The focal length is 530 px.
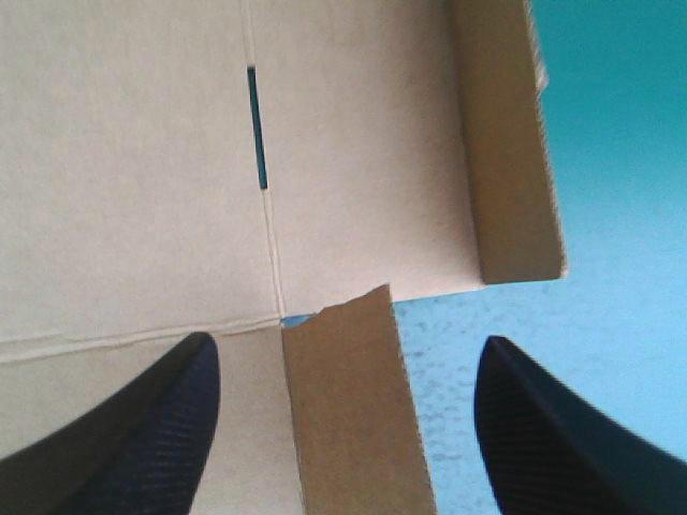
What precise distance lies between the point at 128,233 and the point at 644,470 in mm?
219

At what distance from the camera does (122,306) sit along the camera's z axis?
235 millimetres

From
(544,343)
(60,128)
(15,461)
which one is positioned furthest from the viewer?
(544,343)

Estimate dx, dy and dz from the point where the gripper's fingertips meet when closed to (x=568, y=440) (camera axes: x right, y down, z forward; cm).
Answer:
(3.2, -0.1, -4.3)

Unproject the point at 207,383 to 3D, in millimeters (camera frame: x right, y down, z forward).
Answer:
(-28, 32, 111)

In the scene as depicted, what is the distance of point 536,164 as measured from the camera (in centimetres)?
23.1

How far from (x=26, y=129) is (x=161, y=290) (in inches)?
3.58

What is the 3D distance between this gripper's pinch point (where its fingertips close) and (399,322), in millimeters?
147

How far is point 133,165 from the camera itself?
0.243m

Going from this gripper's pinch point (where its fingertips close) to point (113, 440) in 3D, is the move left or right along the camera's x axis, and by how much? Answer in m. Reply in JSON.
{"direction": "left", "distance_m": 0.034}

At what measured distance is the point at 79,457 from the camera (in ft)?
0.234

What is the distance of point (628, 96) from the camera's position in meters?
0.327

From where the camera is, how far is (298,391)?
237mm

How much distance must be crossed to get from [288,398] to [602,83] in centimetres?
25.9

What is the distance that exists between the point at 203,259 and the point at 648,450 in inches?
7.98

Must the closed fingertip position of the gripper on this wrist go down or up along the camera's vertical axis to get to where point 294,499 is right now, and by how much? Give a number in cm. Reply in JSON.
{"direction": "down", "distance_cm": 9.0}

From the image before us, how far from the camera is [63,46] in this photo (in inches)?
9.50

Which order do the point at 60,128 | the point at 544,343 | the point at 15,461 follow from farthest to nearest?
the point at 544,343 > the point at 60,128 > the point at 15,461

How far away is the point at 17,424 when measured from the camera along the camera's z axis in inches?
8.65

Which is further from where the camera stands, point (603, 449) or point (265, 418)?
point (265, 418)

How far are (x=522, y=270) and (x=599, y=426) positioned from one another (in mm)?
171

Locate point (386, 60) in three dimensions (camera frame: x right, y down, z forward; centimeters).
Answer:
(2.4, -9.2, 28.4)

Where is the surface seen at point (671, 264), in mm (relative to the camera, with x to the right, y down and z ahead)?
(195, 19, 316)

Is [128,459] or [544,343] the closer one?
[128,459]

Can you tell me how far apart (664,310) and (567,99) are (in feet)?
0.444

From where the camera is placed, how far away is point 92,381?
0.751 ft

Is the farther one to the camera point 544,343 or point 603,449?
point 544,343
